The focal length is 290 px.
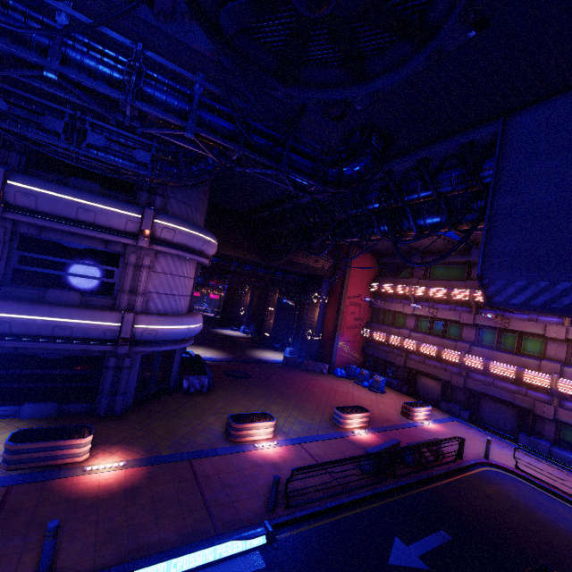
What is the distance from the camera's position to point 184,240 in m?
13.7

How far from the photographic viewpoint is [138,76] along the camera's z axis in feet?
19.9

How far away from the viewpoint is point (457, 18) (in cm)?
455

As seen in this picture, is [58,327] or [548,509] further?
[548,509]

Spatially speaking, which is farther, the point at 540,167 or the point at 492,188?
the point at 492,188

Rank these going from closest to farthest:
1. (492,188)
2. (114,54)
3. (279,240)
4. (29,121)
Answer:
(114,54) < (492,188) < (29,121) < (279,240)

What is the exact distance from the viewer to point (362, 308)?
29141mm

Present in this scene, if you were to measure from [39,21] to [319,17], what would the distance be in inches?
210

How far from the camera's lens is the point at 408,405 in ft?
64.2

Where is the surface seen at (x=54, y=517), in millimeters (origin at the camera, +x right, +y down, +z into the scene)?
(-5974, 5974, 7367)

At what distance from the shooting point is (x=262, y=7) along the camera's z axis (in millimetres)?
5293

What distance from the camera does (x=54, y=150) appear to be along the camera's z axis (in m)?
9.57

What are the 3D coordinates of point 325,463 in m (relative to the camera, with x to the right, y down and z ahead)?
(1.36, 6.08, 9.80)

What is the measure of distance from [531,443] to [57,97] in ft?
96.9

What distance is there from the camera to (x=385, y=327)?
27.5 meters

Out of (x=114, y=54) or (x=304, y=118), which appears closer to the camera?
(x=114, y=54)

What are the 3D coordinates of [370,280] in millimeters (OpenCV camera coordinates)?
(8702, -599, 29469)

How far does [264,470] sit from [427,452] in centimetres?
810

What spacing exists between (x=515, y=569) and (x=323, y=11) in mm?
14913

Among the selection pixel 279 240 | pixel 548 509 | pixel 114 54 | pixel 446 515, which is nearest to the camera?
pixel 114 54

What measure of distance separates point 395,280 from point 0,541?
27.7 meters

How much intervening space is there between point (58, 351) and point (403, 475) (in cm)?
1544

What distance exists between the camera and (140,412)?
13.6 m
